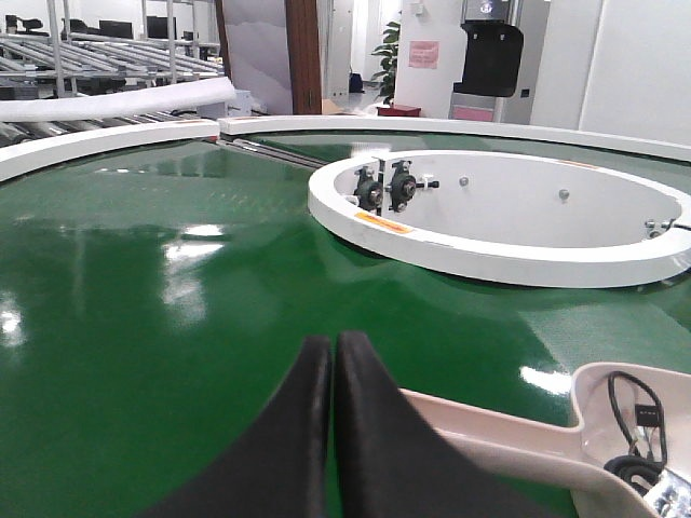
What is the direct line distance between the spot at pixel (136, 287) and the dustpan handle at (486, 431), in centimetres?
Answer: 40
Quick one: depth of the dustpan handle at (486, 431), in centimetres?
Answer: 26
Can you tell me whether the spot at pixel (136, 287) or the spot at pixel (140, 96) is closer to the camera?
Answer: spot at pixel (136, 287)
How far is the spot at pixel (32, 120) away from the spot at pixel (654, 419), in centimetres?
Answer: 175
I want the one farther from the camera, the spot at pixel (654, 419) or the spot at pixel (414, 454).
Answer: spot at pixel (654, 419)
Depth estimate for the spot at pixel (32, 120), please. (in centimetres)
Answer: 162
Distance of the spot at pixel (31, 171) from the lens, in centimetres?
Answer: 94
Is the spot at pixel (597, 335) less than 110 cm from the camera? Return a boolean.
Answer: true
